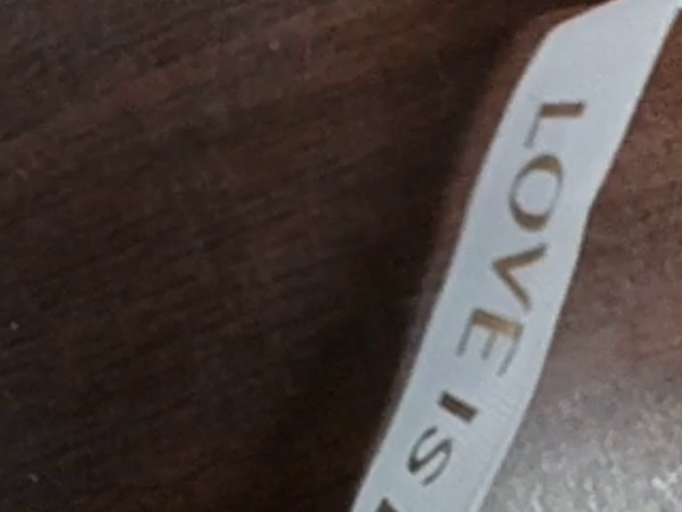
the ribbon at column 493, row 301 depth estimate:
9 centimetres
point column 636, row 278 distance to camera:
10 centimetres
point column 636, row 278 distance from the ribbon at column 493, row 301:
3 centimetres
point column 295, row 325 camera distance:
9 centimetres
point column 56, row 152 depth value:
9 centimetres
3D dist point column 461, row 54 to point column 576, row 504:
7 centimetres
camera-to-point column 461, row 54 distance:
10 centimetres
